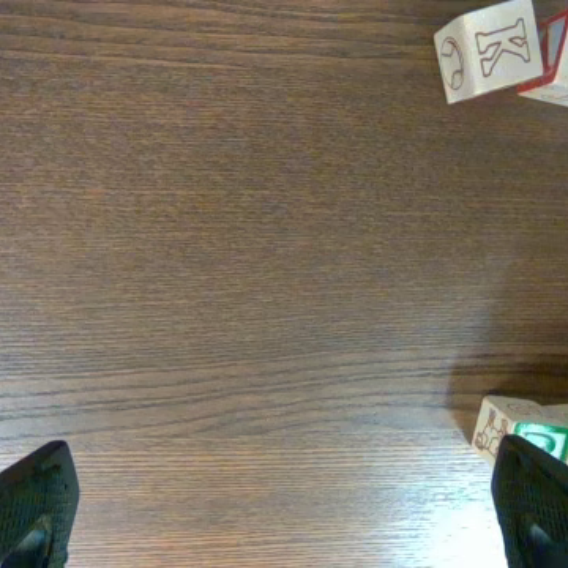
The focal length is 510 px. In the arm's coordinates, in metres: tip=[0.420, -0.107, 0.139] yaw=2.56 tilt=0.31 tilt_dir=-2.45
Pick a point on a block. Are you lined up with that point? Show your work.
Block: pixel (485, 41)
Spot straight below the gripper: (256, 307)
Offset right in the image ≈ 0.088 m
Offset up in the image ≈ 0.113 m
Image right, in the arm's axes = (cos(yaw), sin(yaw)) = (cos(2.56), sin(2.56)) = (-0.836, 0.549)
Image up, in the arm's axes = (-sin(yaw), cos(yaw)) = (-0.549, -0.836)
Move = offset right × image right + offset up × image up = 0.088 × (-0.836, 0.549) + 0.113 × (-0.549, -0.836) = (-0.136, -0.046) m
Goal = tip + move = (0.420, -0.107) + (-0.136, -0.046) = (0.284, -0.153) m
Distance to move = √((-0.136)² + (-0.046)²) = 0.144 m
Lined up (within 0.02 m)? 0.144 ≥ 0.02, so no
